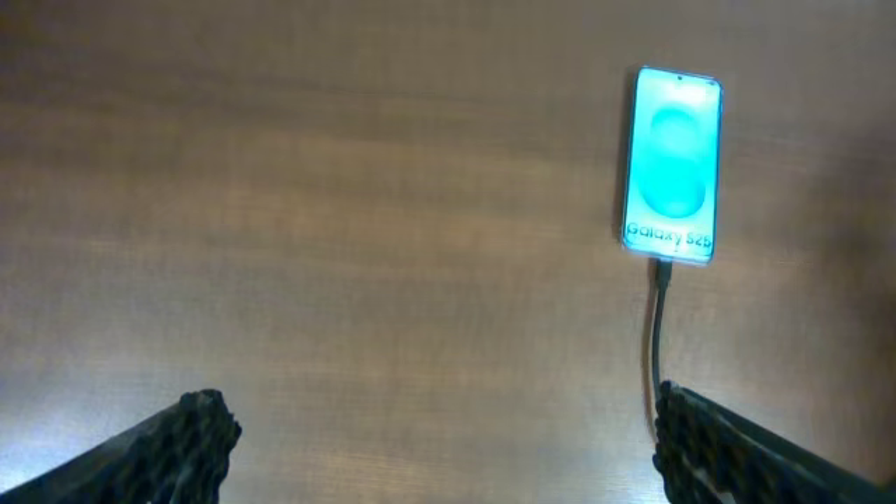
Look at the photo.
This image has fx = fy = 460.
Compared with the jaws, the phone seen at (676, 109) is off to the right.
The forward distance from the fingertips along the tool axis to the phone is 11.5 inches.
